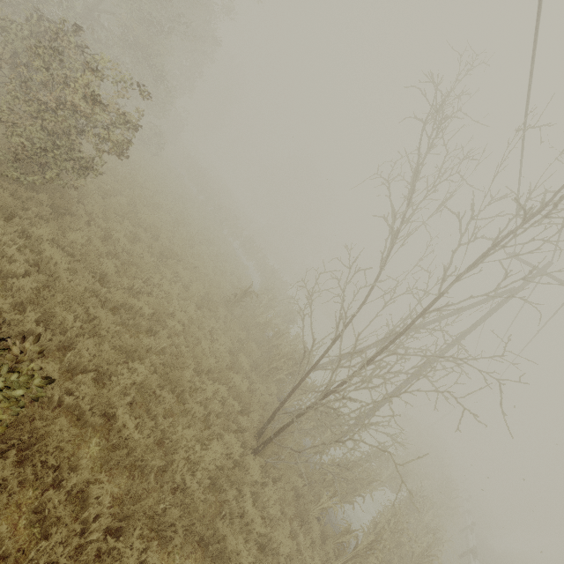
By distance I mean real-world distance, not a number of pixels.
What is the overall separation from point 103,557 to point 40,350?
3256mm

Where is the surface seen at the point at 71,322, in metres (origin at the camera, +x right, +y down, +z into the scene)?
(-4.20, 0.80, 5.63)

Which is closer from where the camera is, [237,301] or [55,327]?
[55,327]

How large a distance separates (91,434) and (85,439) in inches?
7.2

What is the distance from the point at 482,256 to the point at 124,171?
1657cm

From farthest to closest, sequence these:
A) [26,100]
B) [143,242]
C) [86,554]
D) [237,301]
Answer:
1. [237,301]
2. [143,242]
3. [26,100]
4. [86,554]

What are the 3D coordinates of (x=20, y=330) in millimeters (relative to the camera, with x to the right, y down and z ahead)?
(-4539, 834, 4898)

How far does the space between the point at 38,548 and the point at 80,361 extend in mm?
2815

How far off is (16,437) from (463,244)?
9.59m

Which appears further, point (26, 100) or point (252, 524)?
point (26, 100)

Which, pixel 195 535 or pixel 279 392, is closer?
pixel 195 535

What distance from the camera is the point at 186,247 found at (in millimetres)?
14523

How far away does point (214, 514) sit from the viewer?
5816 millimetres

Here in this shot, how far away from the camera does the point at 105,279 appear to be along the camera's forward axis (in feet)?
25.9

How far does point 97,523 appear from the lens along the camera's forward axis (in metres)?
3.89

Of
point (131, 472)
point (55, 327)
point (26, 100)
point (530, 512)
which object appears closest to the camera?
point (131, 472)

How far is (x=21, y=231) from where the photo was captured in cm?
669

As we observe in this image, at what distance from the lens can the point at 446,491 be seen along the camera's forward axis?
59.2ft

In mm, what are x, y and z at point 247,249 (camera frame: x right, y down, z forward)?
(-3281, -3032, 26578)

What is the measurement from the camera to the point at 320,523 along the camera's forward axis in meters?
8.16

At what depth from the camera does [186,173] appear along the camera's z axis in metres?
31.1

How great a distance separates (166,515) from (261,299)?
490 inches

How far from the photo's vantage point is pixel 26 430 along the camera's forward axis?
3.86 meters
